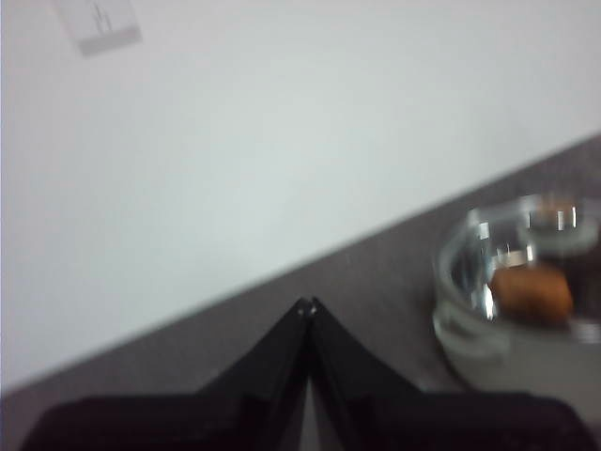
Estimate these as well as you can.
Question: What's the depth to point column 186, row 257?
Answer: approximately 747 mm

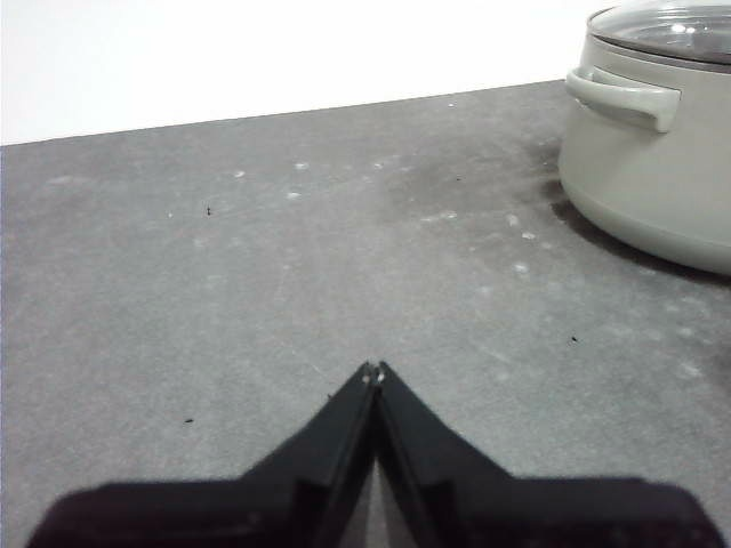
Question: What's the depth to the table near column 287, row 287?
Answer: approximately 363 mm

